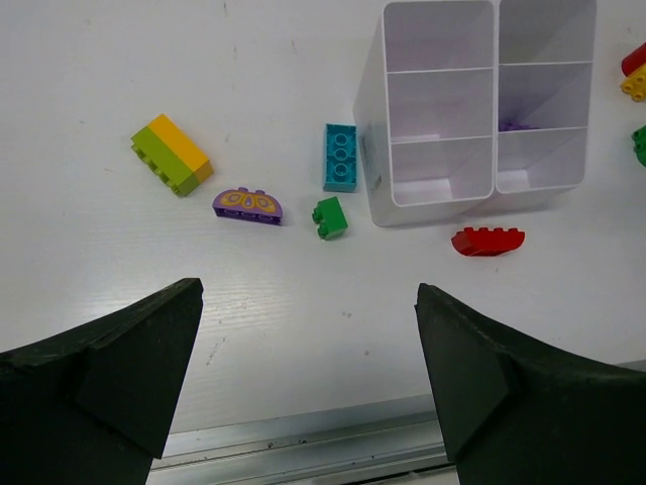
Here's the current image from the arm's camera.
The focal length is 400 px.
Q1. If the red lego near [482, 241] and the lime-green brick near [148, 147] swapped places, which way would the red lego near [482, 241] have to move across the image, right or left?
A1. left

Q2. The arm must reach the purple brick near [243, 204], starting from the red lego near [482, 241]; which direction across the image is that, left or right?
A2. left

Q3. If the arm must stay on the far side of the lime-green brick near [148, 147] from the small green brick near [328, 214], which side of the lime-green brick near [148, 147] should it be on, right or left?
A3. left

